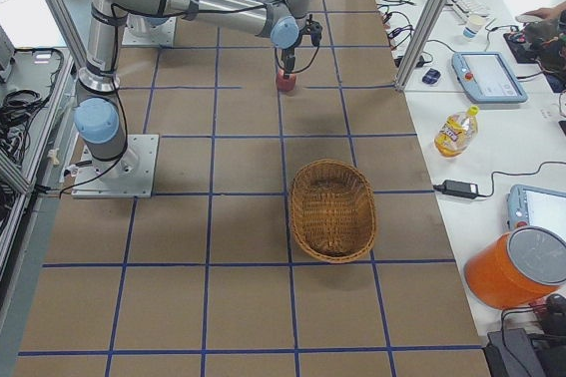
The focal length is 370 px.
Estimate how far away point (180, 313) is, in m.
0.99
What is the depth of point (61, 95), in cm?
232.5
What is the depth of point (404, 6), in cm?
179.5
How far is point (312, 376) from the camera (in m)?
0.91
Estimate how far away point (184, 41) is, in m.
1.56
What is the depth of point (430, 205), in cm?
115.0
